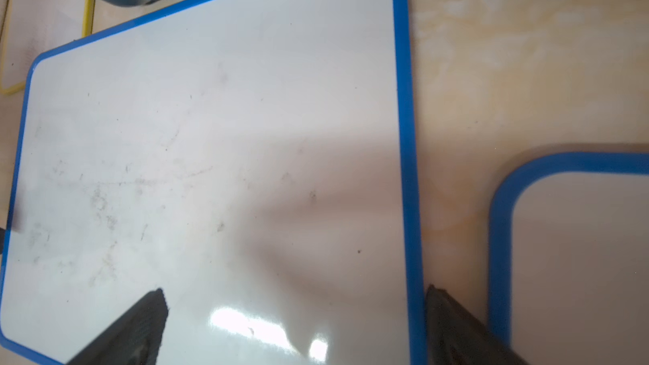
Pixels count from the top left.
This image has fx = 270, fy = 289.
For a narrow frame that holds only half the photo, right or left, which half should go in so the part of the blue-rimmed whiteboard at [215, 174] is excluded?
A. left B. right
B
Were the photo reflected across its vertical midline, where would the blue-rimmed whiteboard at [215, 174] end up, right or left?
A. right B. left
A
